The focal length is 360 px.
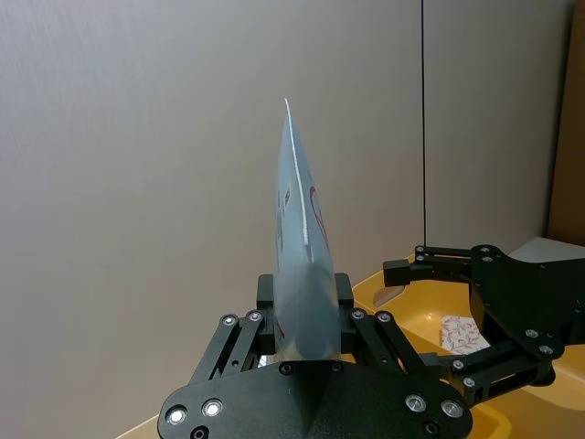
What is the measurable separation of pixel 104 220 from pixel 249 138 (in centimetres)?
16.6

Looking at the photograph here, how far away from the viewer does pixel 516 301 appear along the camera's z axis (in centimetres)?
20.0

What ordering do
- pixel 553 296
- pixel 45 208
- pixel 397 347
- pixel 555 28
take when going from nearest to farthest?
pixel 397 347
pixel 553 296
pixel 45 208
pixel 555 28

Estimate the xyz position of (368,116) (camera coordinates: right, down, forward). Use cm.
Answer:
(10.4, -14.0, 48.2)

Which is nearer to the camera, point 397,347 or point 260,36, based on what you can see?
point 397,347

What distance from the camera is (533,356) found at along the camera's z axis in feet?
0.577

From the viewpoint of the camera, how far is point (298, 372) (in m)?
0.131

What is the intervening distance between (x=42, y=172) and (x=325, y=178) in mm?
303

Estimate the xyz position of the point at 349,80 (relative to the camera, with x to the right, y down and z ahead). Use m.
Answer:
(0.073, -0.176, 0.450)

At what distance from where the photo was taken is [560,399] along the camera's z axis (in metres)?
0.453

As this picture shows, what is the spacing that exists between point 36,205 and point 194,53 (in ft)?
0.634

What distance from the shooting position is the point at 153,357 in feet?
1.258

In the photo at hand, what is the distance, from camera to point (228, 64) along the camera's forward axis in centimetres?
35.9

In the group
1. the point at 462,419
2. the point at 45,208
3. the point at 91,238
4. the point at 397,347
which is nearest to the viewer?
the point at 462,419

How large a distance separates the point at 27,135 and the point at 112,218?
0.303 feet

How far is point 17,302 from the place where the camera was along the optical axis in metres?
0.302

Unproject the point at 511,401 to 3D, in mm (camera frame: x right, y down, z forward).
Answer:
(210, 172, 339)

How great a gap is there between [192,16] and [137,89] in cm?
8.6

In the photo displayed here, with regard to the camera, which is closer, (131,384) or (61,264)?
(61,264)

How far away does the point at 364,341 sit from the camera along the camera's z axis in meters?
0.148

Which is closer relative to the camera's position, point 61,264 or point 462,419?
point 462,419

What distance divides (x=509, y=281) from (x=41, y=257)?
14.03 inches

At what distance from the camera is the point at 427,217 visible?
607 mm
